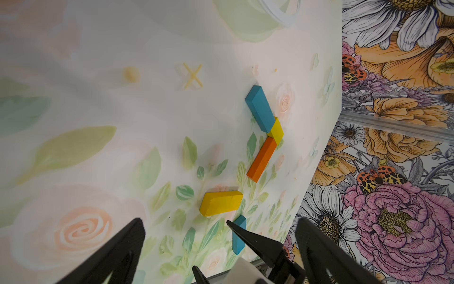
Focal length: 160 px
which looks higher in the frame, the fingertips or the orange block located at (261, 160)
In the frame, the orange block located at (261, 160) appears higher than the fingertips.
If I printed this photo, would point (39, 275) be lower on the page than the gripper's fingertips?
Yes.
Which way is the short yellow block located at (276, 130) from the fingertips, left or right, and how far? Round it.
About 0.11m to the right.
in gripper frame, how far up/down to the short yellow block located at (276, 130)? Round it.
You'd move 0.05m down.
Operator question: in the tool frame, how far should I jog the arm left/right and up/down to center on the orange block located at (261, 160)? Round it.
Go 0.08m to the right and 0.09m down.
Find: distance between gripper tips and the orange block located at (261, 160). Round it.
Looks like 0.23m.
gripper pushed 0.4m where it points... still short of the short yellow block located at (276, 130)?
No
